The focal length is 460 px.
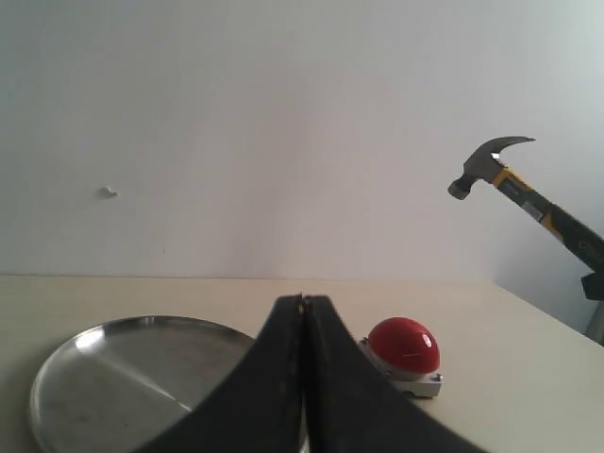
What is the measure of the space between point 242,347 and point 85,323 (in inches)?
7.19

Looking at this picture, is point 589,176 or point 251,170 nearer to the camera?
point 251,170

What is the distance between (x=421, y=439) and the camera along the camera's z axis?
6.1 centimetres

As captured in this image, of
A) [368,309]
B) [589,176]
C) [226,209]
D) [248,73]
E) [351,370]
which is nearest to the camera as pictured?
[351,370]

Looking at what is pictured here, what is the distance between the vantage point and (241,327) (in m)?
0.617

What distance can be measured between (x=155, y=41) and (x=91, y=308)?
0.333 meters

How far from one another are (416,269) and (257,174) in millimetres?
435

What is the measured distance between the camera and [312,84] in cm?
67.8

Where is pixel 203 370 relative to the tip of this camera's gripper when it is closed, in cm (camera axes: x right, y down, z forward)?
(-10.6, 14.6, 38.4)

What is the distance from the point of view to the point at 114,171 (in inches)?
23.65

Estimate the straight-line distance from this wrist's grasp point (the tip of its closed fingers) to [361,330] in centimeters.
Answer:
60.8

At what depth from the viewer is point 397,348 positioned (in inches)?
22.22

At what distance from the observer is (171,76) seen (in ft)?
1.918

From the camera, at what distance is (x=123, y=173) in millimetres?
606

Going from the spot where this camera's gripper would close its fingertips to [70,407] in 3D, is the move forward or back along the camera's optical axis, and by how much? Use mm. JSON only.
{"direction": "forward", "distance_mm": 288}

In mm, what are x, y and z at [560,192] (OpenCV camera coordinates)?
(590, -28, 1064)

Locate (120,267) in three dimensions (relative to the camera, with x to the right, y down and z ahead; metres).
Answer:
(-0.252, 0.087, 0.656)

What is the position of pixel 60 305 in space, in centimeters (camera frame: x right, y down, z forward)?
(-28.6, 12.0, 56.2)

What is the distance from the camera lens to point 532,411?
1.999 ft

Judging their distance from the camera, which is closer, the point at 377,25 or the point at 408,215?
the point at 377,25

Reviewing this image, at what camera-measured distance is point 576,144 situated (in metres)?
1.023

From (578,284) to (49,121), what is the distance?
50.58 inches

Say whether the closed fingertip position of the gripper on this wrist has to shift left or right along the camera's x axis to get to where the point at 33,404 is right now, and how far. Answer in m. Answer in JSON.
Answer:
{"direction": "left", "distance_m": 0.224}

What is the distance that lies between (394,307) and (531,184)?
1.448ft

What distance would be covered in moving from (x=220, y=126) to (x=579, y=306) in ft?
3.860

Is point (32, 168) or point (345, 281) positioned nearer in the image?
point (32, 168)

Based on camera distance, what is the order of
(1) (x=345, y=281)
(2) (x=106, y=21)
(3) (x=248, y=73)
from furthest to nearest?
1. (1) (x=345, y=281)
2. (3) (x=248, y=73)
3. (2) (x=106, y=21)
